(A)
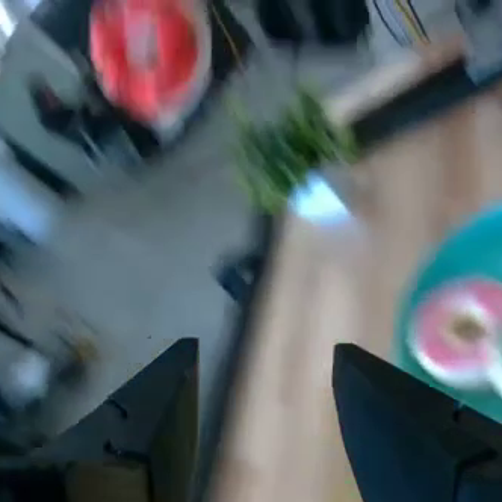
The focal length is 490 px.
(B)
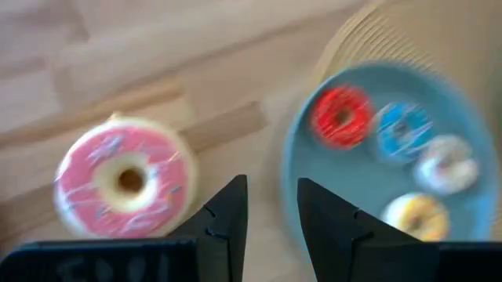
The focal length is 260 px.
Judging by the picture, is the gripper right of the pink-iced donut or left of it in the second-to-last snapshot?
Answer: Left
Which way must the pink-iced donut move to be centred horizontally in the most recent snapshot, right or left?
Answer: Right
